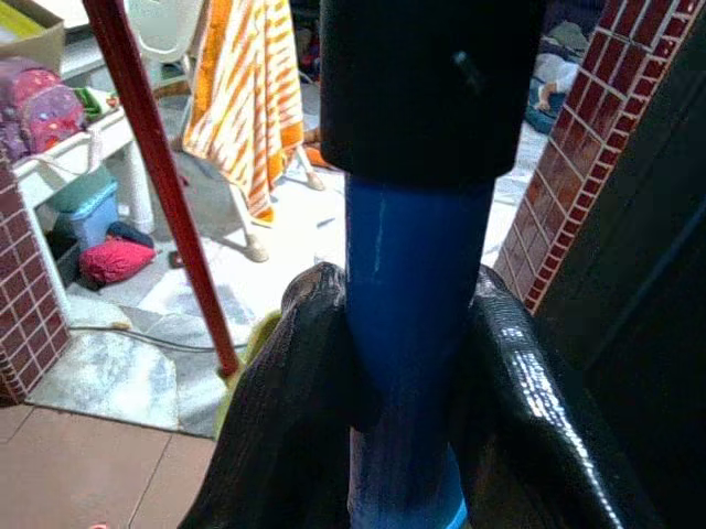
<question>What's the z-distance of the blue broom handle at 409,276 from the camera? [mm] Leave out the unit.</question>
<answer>60</answer>
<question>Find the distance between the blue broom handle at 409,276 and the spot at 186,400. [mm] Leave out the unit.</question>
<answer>1009</answer>
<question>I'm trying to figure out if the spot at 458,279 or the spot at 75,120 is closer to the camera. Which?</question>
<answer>spot at 458,279</answer>
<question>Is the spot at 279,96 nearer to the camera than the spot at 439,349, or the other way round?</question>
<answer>spot at 439,349</answer>
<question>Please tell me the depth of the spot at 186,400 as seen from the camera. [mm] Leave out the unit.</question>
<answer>949</answer>
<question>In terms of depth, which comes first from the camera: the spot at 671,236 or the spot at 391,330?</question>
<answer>spot at 391,330</answer>
